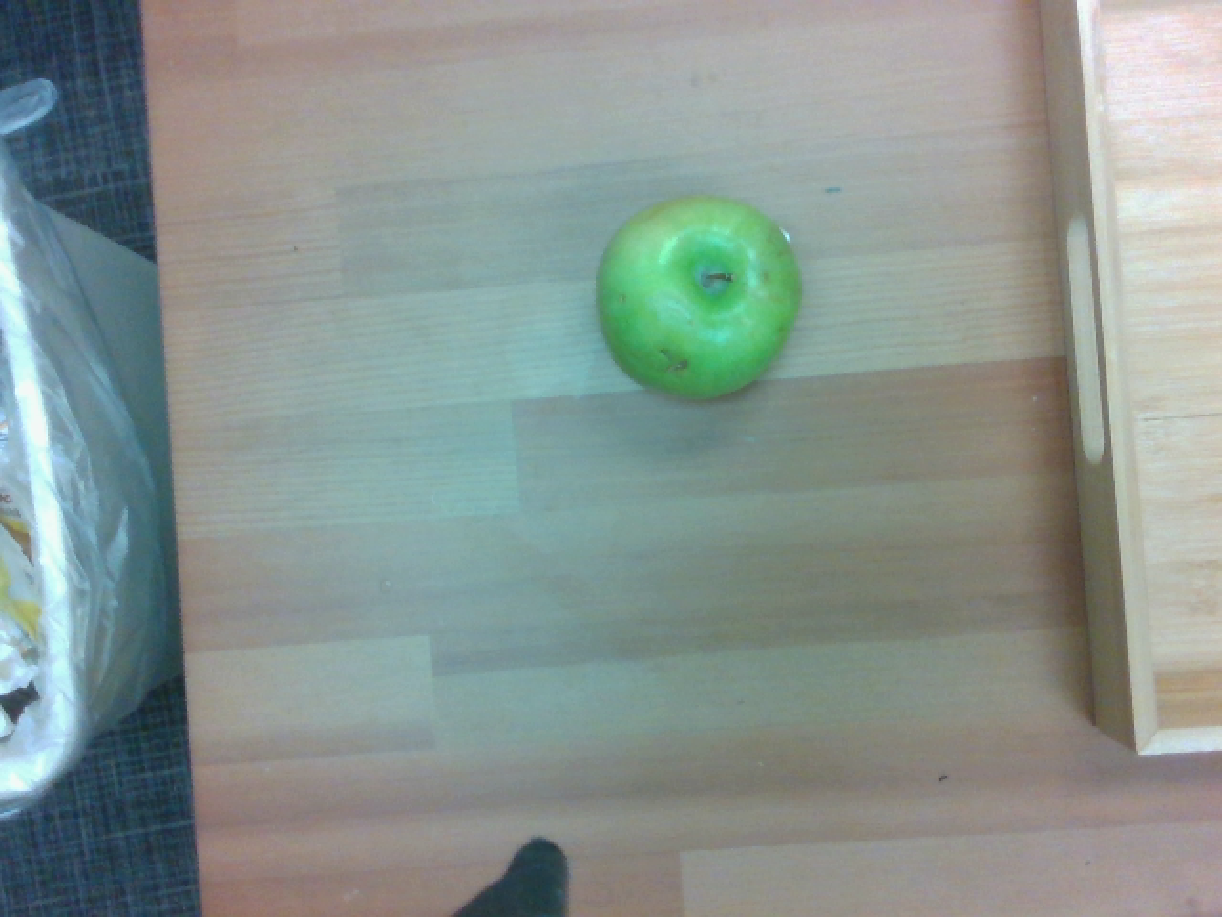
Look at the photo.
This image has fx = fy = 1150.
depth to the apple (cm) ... 37.7
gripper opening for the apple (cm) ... 6.8
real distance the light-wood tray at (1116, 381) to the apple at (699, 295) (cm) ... 13.6
